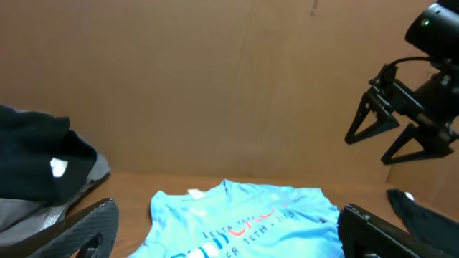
Please state the horizontal and vertical adjustment that aligns the gripper's axis with the blue cloth at (251,221). No need to be exact. Reply in plain English.
Answer: 5 cm right and 32 cm down in the gripper's own frame.
If the end effector travels 14 cm straight along where it's pointed, does it stop short of the blue cloth at (251,221)?
Answer: yes
